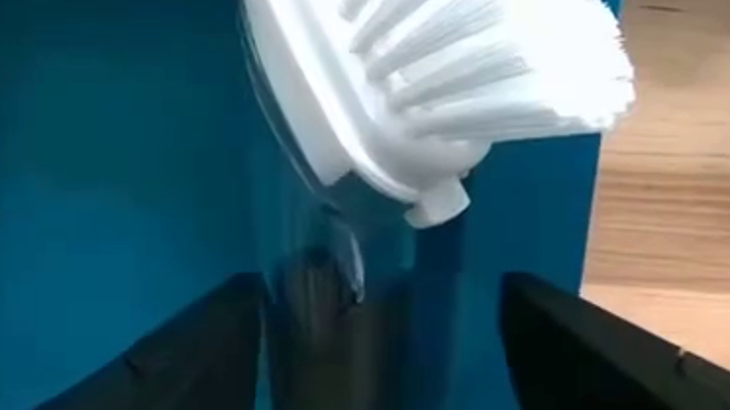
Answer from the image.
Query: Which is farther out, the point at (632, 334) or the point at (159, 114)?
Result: the point at (159, 114)
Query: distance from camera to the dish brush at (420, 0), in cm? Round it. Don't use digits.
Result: nine centimetres
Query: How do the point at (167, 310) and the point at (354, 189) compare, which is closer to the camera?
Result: the point at (354, 189)
